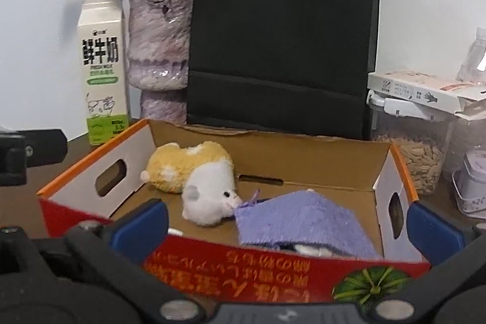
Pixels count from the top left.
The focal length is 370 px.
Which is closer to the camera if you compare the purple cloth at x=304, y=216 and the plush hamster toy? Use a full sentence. Out of the purple cloth at x=304, y=216 and the plush hamster toy, closest to the camera is the purple cloth.
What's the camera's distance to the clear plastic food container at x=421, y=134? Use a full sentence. The distance between the camera and the clear plastic food container at x=421, y=134 comes out to 17.1 inches.
